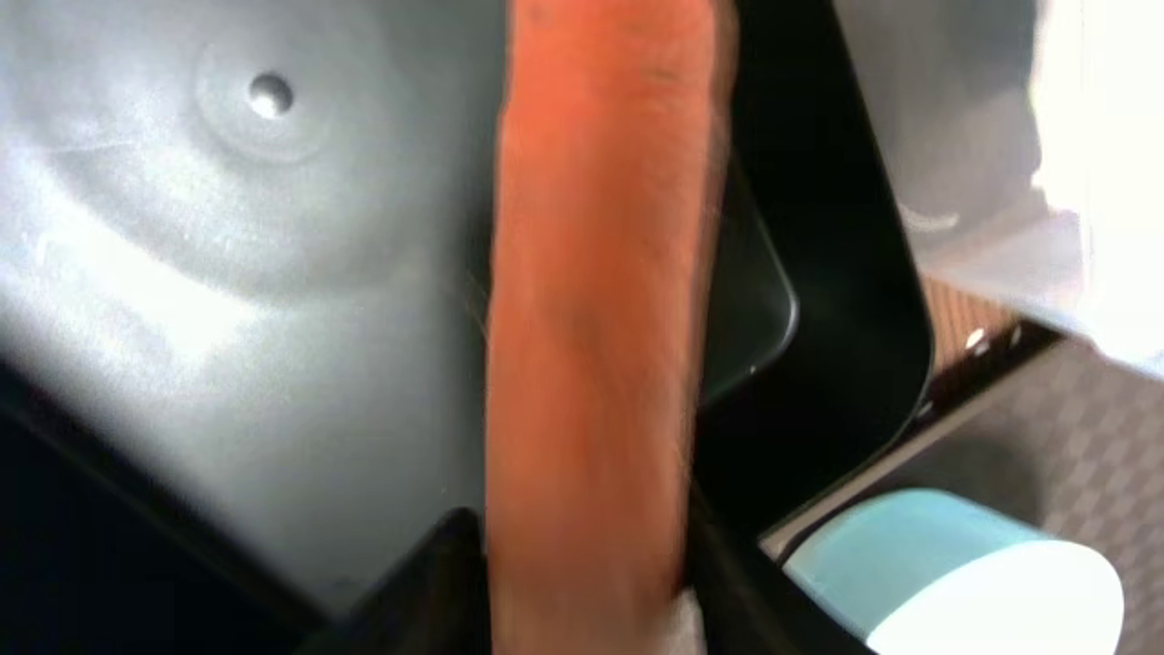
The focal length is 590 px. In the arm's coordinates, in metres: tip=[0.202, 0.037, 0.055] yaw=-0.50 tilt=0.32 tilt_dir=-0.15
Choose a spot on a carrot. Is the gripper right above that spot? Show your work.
Carrot: pixel (612, 155)
Where the gripper would land: (580, 536)
Gap right in the image: about 0.001 m
Gap up in the image: about 0.060 m
Image right, in the arm's axes = (cos(yaw), sin(yaw)) = (cos(-0.50), sin(-0.50)) = (0.878, -0.479)
Image up, in the arm's axes = (-sin(yaw), cos(yaw)) = (0.479, 0.878)
Move = gap right * image right + gap up * image up = 0.001 * (0.878, -0.479) + 0.060 * (0.479, 0.878) = (0.030, 0.052) m
Goal = tip + move = (0.202, 0.037) + (0.030, 0.052) = (0.232, 0.089) m
Length of the move = sqrt(0.030^2 + 0.052^2) = 0.060 m
Lined up (within 0.02 m)? 0.060 >= 0.02, so no
